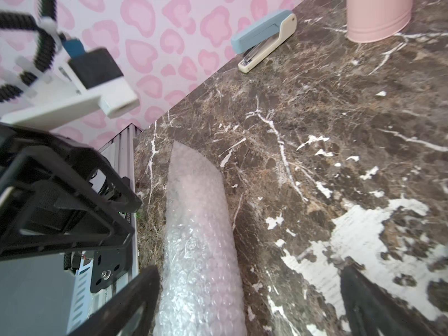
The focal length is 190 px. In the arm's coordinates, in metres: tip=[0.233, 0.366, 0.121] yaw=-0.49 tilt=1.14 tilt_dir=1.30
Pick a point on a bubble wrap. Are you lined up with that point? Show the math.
Bubble wrap: pixel (202, 305)
Going straight down, the gripper lands at: (300, 294)
Error right in the image ≈ -0.066 m
Error up in the image ≈ -0.009 m
Image right, in the arm's axes = (cos(yaw), sin(yaw)) = (cos(-0.49), sin(-0.49)) = (0.882, -0.471)
Image up, in the arm's axes = (-sin(yaw), cos(yaw)) = (0.471, 0.882)
Move = error right × image right + error up × image up = -0.066 × (0.882, -0.471) + (-0.009) × (0.471, 0.882) = (-0.062, 0.023) m
New position = tip + move = (0.233, 0.366) + (-0.062, 0.023) = (0.171, 0.389) m
Length of the move = √((-0.062)² + 0.023²) = 0.066 m
Lined up (within 0.02 m)? 0.066 ≥ 0.02, so no
